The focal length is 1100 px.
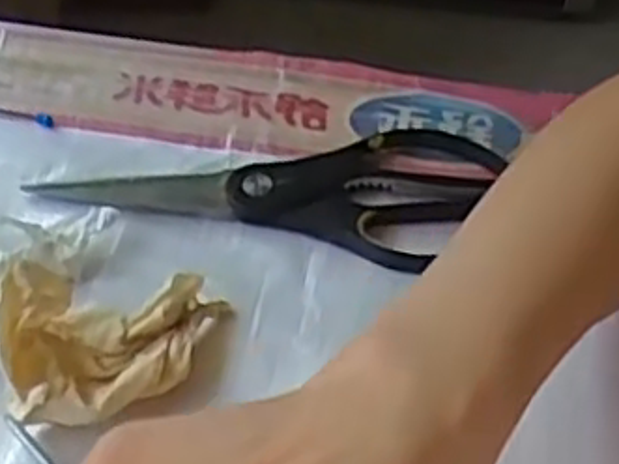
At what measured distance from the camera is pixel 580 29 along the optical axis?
2.238 metres

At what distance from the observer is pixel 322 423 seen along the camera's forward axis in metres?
0.296

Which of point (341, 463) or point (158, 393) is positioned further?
point (158, 393)

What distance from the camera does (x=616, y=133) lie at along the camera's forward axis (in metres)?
0.388

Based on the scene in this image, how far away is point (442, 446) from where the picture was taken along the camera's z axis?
0.293 m

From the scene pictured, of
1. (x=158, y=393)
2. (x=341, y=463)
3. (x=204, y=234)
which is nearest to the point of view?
(x=341, y=463)

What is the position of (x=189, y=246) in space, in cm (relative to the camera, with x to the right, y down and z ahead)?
(-5.4, 0.6, 49.6)

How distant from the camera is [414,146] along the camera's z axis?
1.769 feet

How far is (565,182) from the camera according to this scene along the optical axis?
37.5cm

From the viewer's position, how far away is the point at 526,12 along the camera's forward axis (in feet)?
7.159

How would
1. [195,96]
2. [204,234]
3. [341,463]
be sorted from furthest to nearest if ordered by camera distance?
1. [195,96]
2. [204,234]
3. [341,463]

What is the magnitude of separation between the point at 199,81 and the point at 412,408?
1.055ft

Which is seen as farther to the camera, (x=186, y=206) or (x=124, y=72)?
(x=124, y=72)

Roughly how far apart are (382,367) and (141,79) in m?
0.311

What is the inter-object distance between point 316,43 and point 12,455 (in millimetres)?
1977

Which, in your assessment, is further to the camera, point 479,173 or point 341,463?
point 479,173

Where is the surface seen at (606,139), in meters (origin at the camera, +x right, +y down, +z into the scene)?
(0.104, -0.033, 0.386)

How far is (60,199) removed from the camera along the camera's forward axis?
51.2 centimetres

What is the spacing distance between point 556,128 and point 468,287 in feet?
0.288

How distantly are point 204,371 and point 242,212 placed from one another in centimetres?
8.8

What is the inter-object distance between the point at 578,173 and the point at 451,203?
142 mm

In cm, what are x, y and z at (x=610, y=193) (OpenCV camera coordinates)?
(10.1, -1.3, 37.1)

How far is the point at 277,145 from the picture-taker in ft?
1.796
